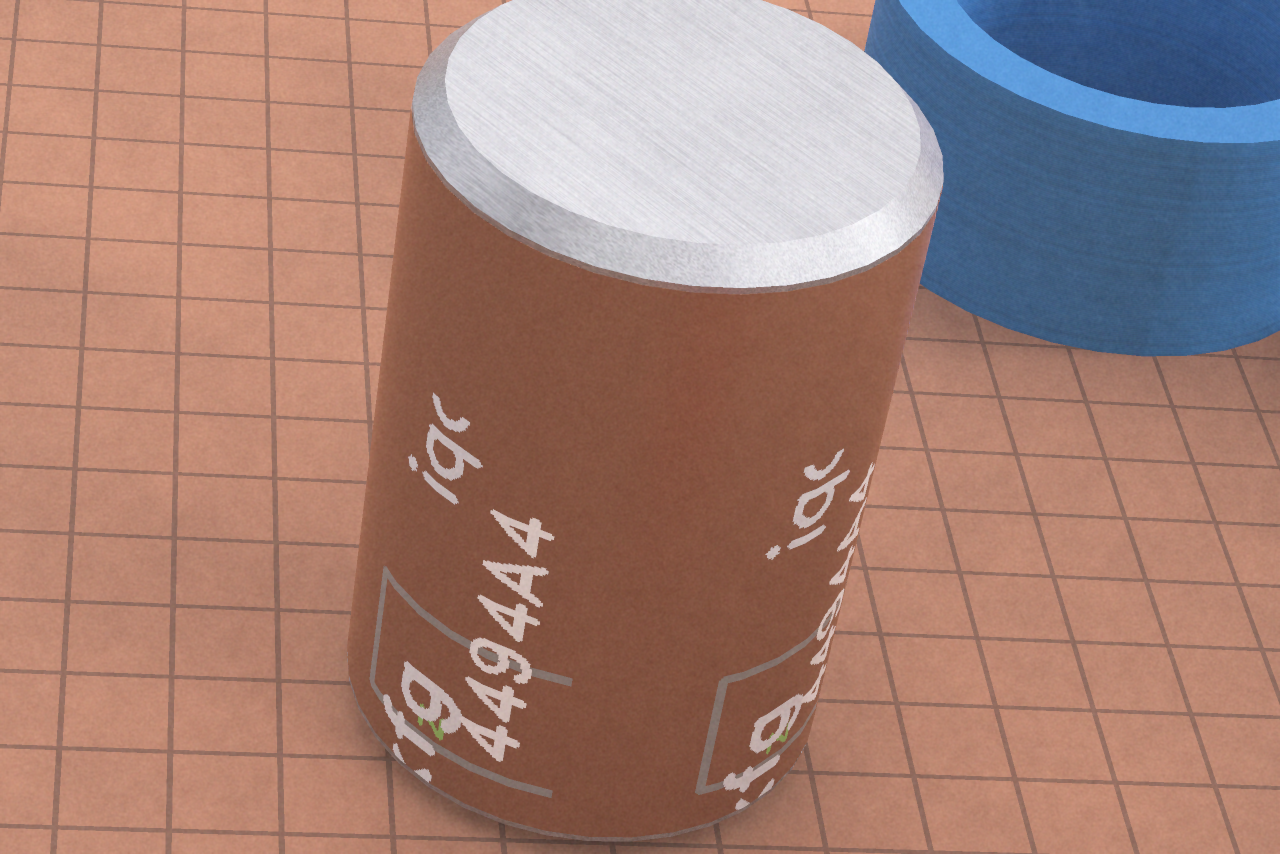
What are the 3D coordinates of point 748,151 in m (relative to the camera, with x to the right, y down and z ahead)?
(0.015, -0.037, 0.435)

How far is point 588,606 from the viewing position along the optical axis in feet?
1.475

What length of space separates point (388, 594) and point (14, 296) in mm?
130

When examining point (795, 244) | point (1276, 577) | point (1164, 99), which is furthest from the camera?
point (1164, 99)

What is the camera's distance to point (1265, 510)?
0.572m

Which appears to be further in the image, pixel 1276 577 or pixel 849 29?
pixel 849 29

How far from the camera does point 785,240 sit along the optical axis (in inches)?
16.52

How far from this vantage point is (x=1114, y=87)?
66.8cm

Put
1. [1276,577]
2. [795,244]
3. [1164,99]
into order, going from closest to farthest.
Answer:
[795,244]
[1276,577]
[1164,99]

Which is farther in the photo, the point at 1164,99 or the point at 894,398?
the point at 1164,99

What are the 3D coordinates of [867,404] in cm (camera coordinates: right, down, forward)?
(3.2, -0.3, 44.7)

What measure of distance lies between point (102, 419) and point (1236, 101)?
246mm

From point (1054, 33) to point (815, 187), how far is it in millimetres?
243

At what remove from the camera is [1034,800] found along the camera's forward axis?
0.504 meters

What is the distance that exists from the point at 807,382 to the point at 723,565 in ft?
0.104

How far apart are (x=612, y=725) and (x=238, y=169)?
187 millimetres

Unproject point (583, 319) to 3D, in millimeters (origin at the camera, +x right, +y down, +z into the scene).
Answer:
(-7, -14, 421)

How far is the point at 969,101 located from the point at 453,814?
7.03 inches

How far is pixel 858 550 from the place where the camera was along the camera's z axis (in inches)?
21.51

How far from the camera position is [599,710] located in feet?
1.514

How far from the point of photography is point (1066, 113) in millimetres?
575

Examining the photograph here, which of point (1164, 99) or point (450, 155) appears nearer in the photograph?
point (450, 155)

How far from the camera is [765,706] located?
18.64 inches
